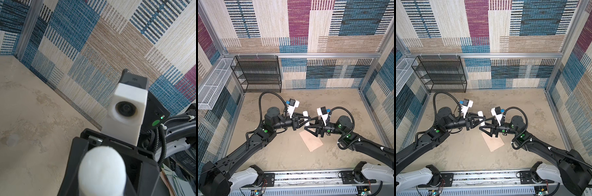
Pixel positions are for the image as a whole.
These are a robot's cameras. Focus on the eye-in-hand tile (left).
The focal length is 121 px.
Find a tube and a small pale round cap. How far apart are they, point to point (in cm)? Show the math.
Tube: pixel (102, 180), depth: about 5.3 cm
Small pale round cap: pixel (11, 140), depth: about 38.0 cm
Difference across the image: about 28.9 cm
Depth difference = 38.0 - 5.3 = 32.7 cm
Total distance = sqrt(difference across the image^2 + depth difference^2) = sqrt(28.9^2 + 32.7^2) = 43.6 cm
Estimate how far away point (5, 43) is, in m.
0.625
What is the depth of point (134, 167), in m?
0.142
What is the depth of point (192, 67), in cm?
56.8
